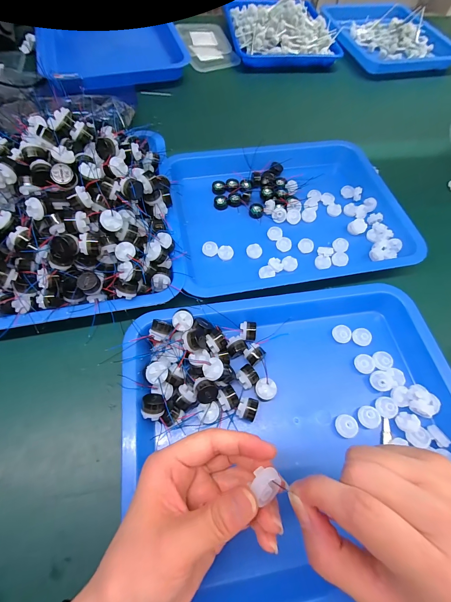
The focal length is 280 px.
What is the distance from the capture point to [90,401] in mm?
289

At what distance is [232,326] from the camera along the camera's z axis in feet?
1.027

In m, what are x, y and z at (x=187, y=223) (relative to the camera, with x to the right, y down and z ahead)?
(-0.055, -0.112, 0.404)

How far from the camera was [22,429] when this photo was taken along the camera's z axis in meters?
0.281

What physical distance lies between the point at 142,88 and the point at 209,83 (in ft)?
0.562

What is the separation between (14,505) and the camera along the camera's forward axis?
9.87 inches

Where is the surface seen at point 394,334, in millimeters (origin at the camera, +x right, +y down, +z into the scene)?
(200, 40, 331)

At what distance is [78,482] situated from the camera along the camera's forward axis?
0.258m

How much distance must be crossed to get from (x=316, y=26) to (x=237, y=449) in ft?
2.942

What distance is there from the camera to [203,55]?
645 mm

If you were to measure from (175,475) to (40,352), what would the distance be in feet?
0.721

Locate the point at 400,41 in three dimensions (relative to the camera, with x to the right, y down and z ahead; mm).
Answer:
(423, -627, 675)

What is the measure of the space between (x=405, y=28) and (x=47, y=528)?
44.29 inches

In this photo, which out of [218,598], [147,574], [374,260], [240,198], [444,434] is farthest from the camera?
[240,198]

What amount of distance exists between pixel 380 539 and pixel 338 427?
6.61 inches

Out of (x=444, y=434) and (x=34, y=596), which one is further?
(x=444, y=434)

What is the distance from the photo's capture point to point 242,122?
75.9cm

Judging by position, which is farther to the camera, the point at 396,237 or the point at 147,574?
the point at 396,237

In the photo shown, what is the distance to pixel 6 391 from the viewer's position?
29.5 cm

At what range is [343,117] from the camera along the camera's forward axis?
0.759m

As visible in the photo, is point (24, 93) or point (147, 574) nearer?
point (147, 574)

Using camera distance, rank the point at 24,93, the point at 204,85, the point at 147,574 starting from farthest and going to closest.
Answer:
1. the point at 204,85
2. the point at 24,93
3. the point at 147,574

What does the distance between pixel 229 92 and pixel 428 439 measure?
796 millimetres
